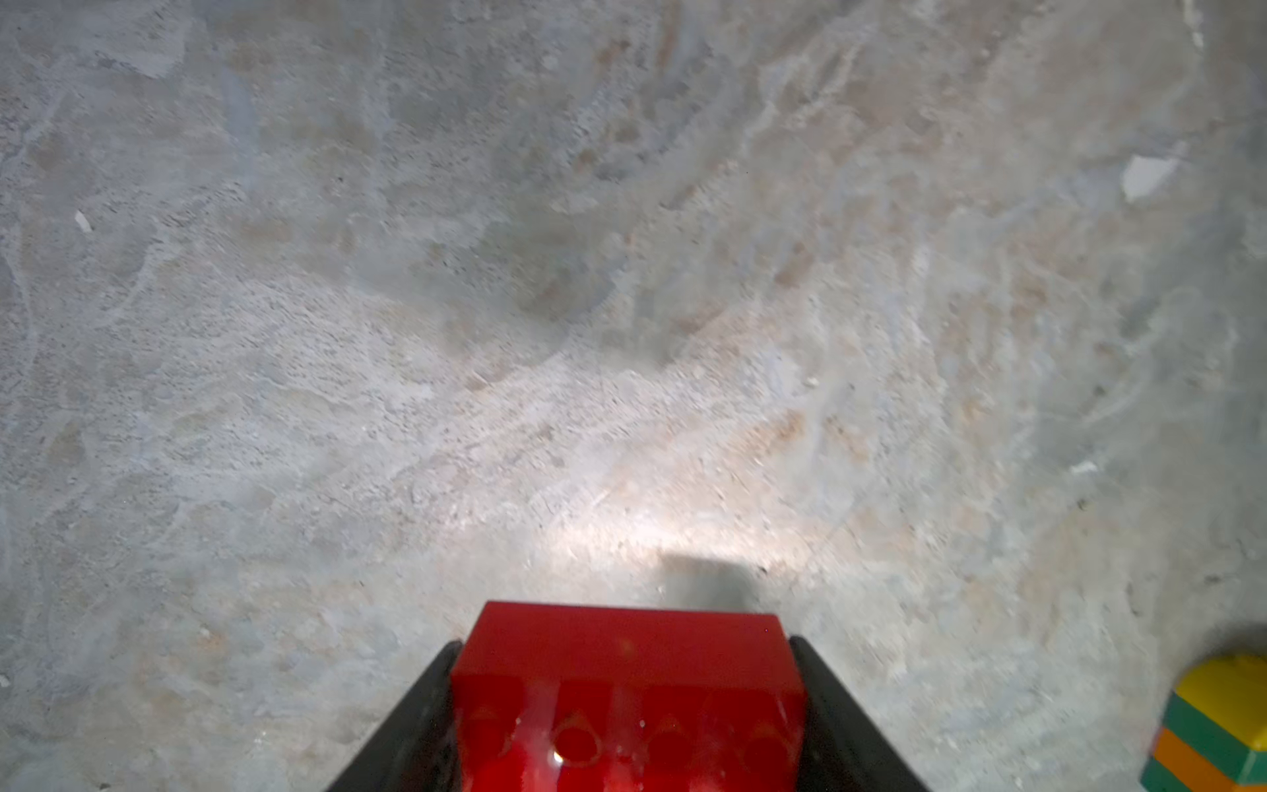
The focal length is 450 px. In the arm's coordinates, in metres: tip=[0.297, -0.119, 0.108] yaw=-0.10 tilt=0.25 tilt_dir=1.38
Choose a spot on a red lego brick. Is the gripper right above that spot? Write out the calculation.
Red lego brick: pixel (600, 699)
Spot straight below the gripper: (626, 656)
Offset right in the image ≈ -0.005 m
Offset up in the image ≈ 0.008 m (measured parallel to the ground, though from here the point appears below the landing spot)
Image right, in the arm's axes = (cos(yaw), sin(yaw)) = (cos(-0.10), sin(-0.10)) = (0.995, -0.100)
Image up, in the arm's axes = (-sin(yaw), cos(yaw)) = (0.100, 0.995)
Move = offset right · image right + offset up · image up = -0.005 · (0.995, -0.100) + 0.008 · (0.100, 0.995) = (-0.004, 0.008) m
New position = tip + move = (0.297, -0.119) + (-0.004, 0.008) = (0.293, -0.111) m
Length of the move = √((-0.004)² + 0.008²) = 0.009 m
Lined up (within 0.02 m)? 0.009 < 0.02, so yes
